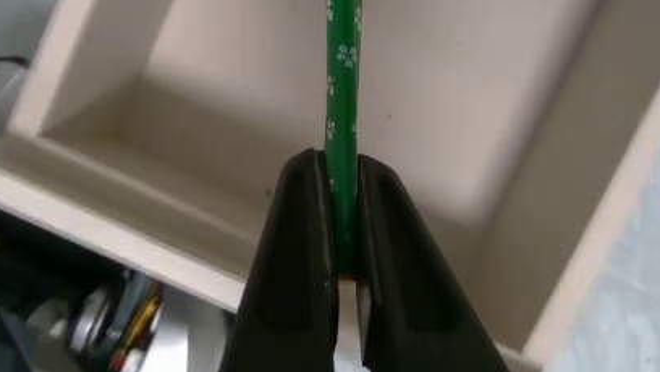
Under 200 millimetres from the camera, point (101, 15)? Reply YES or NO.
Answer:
NO
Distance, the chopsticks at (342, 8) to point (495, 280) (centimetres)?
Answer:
33.2 centimetres
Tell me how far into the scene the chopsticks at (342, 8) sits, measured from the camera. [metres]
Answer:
0.132 metres
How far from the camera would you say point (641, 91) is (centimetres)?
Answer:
34.9 centimetres
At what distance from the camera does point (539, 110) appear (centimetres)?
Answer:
46.8 centimetres
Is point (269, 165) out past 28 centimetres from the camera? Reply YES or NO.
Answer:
YES
